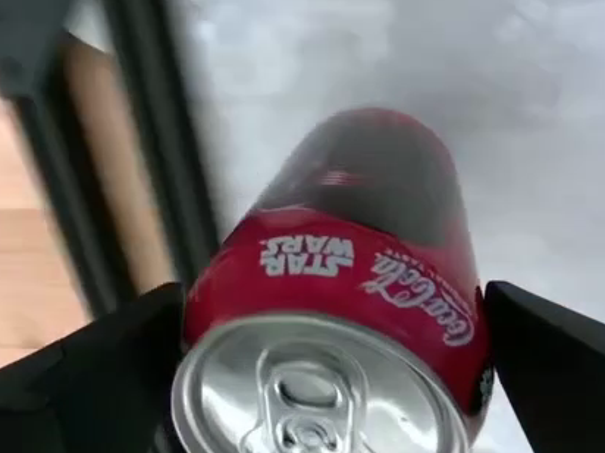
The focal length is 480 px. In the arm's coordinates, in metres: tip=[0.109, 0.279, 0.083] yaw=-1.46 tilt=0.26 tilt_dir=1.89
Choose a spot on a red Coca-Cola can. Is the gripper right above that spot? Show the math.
Red Coca-Cola can: pixel (347, 280)
Spot straight below the gripper: (328, 301)
Gap right in the image: about 0.007 m
Gap up in the image: about 0.021 m
Image right, in the arm's axes = (cos(yaw), sin(yaw)) = (cos(-1.46), sin(-1.46)) = (0.111, -0.994)
Image up, in the arm's axes = (-sin(yaw), cos(yaw)) = (0.994, 0.111)
Move = gap right * image right + gap up * image up = 0.007 * (0.111, -0.994) + 0.021 * (0.994, 0.111) = (0.022, -0.005) m
Goal = tip + move = (0.109, 0.279) + (0.022, -0.005) = (0.131, 0.274) m
Length of the move = sqrt(0.022^2 + (-0.005)^2) = 0.023 m
Lined up (within 0.02 m)? 0.023 >= 0.02, so no
